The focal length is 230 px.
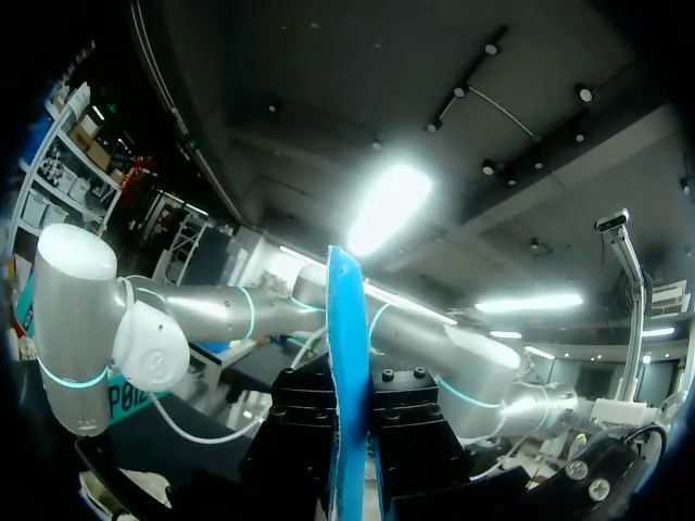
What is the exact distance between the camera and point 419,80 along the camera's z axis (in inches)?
58.83

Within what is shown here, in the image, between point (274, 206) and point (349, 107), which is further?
point (274, 206)

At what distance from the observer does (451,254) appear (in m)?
4.099

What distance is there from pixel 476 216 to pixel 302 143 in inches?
101.27

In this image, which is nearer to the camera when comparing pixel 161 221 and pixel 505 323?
pixel 161 221

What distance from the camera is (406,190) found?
2088 millimetres

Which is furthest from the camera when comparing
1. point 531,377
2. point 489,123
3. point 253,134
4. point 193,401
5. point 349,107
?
point 531,377

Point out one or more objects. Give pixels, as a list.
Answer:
- insole [348,357]

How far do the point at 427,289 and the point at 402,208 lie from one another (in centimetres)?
429.9

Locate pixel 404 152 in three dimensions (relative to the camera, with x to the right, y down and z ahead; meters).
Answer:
(0.608, -1.404, 2.502)

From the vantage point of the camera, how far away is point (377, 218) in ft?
9.310

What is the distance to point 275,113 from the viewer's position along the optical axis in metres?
2.519

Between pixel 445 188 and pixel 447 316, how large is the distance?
173.79 inches

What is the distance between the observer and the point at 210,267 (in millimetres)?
1604

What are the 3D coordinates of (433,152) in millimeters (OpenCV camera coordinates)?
(915, -1331, 2302)

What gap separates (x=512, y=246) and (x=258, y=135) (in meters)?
4.344

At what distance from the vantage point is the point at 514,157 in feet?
5.826

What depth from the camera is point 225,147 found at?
120.49 inches
